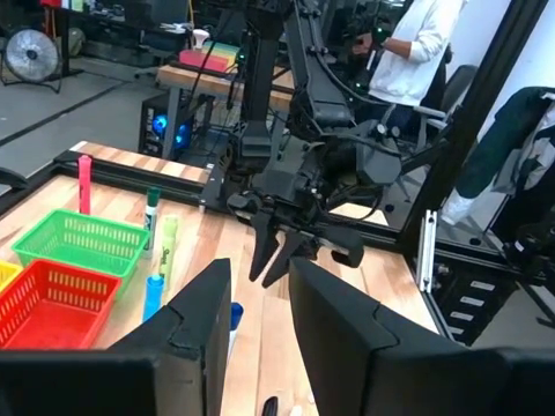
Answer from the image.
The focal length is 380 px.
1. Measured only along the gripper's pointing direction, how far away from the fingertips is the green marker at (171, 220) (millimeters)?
354 mm
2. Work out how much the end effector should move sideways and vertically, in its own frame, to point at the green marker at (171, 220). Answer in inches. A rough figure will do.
left: 3 in and down: 5 in
